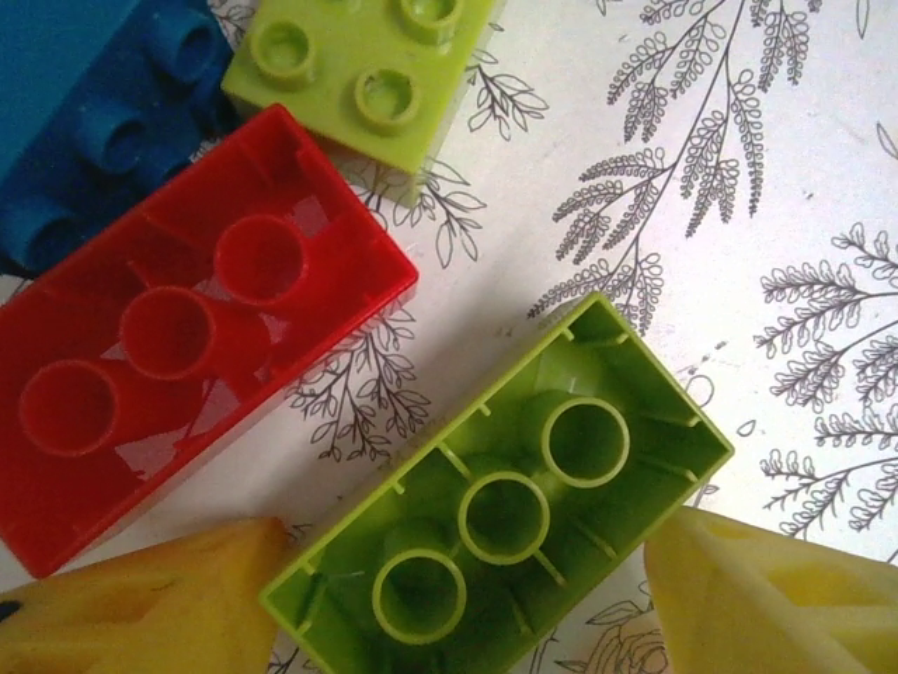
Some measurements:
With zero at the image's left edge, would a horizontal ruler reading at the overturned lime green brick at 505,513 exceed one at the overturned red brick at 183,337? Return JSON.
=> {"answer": "yes"}
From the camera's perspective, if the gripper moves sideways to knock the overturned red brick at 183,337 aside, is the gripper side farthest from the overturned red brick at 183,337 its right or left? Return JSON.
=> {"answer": "right"}
